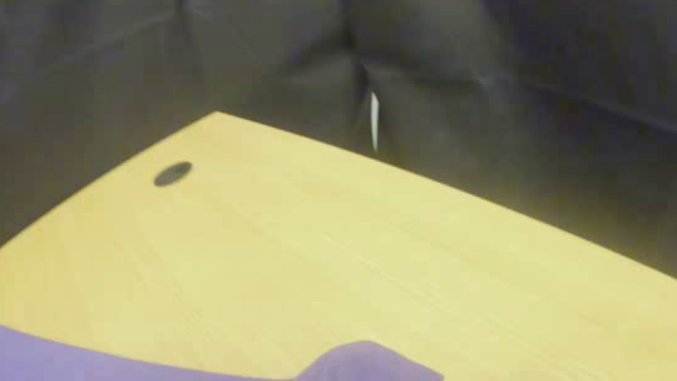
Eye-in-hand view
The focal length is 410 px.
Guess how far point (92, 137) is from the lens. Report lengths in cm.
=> around 50.6 cm
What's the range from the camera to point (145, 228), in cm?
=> around 36.6 cm
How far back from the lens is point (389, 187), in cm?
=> around 34.4 cm
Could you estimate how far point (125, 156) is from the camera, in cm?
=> around 55.4 cm
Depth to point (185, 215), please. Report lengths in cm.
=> around 36.9 cm
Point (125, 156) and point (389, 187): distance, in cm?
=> around 43.5 cm
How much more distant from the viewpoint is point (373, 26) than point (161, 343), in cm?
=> around 35.4 cm
